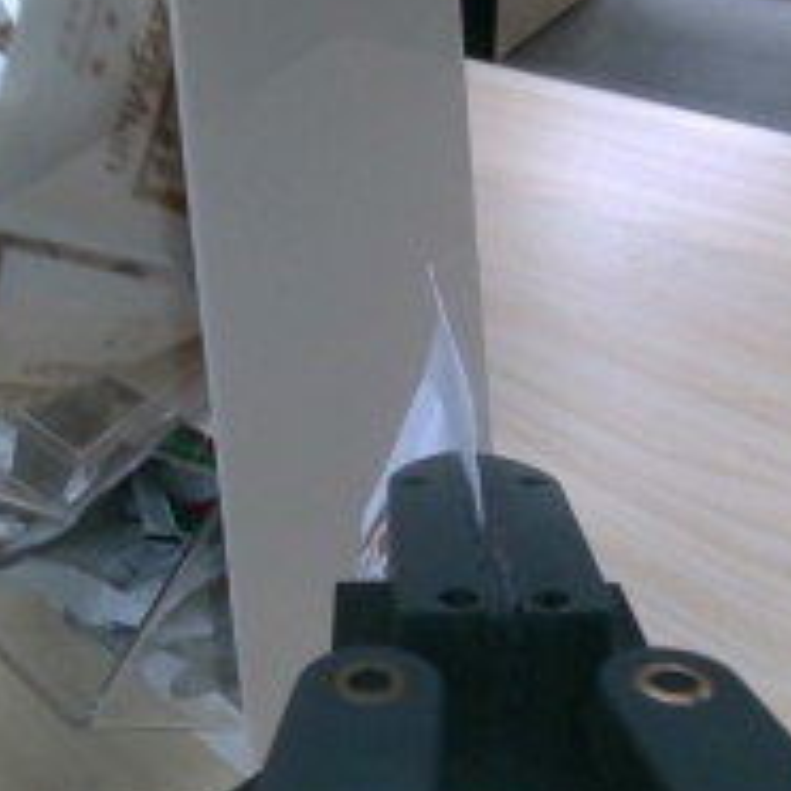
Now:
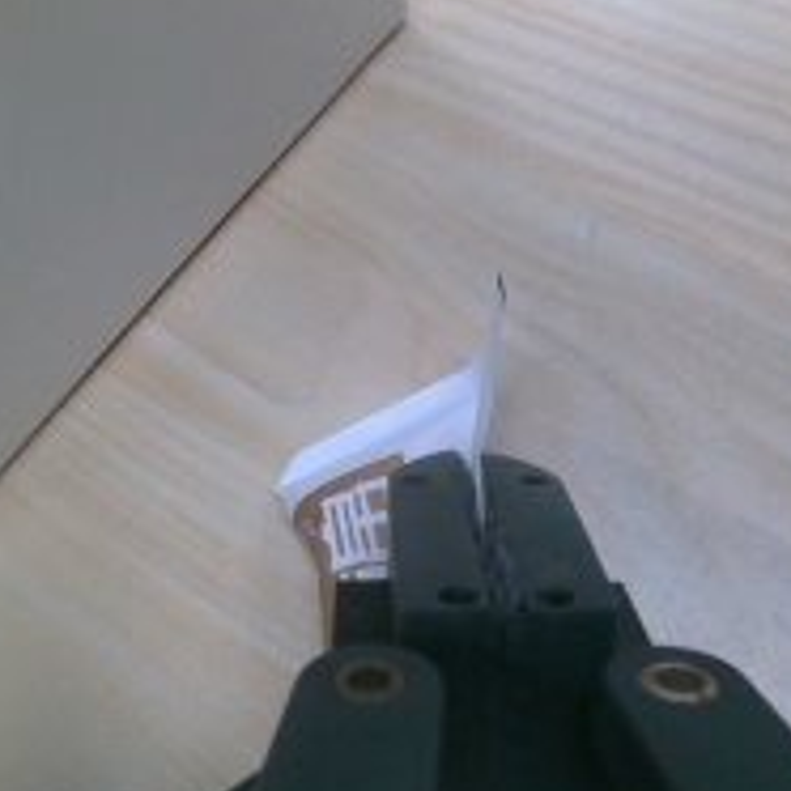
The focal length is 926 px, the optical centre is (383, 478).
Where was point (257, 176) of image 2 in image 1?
hidden
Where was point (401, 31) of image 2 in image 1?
hidden
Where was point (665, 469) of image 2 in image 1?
hidden
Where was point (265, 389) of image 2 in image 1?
hidden
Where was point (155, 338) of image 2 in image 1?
hidden
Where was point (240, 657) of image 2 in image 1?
out of view
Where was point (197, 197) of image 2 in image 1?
hidden
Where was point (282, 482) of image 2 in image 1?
hidden
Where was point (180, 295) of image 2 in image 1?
hidden
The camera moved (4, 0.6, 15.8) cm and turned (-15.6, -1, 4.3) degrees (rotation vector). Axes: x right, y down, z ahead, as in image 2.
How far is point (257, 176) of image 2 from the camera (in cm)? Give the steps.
Same point in image 1: hidden, so can't triangulate
Depth ~ 15.7 cm
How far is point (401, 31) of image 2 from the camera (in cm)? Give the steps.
Same point in image 1: hidden, so can't triangulate
Depth ~ 16.9 cm
